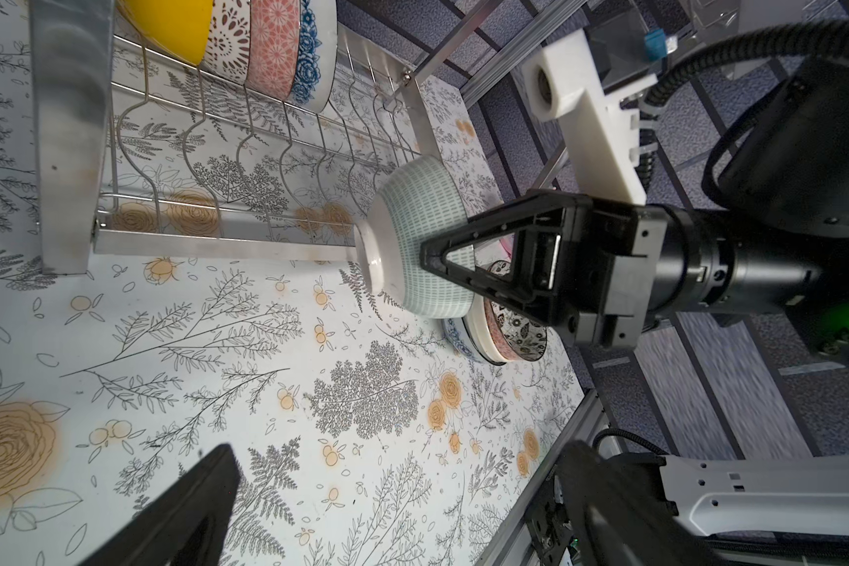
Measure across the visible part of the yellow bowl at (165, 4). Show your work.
Actual size ≈ 6.0 cm
Edges: (128, 19), (209, 19)
Apparent size = 209 - 128 = 81 px
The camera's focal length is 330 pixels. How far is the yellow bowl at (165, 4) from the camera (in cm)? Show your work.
Depth = focal length * actual size / apparent size = 330 * 6.0 / 81 = 24.4 cm
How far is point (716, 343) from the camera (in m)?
0.594
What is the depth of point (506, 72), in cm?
81.3
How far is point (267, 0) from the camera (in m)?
0.250
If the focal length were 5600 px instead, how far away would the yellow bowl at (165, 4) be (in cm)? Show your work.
Depth = focal length * actual size / apparent size = 5600 * 6.0 / 81 = 414.8 cm
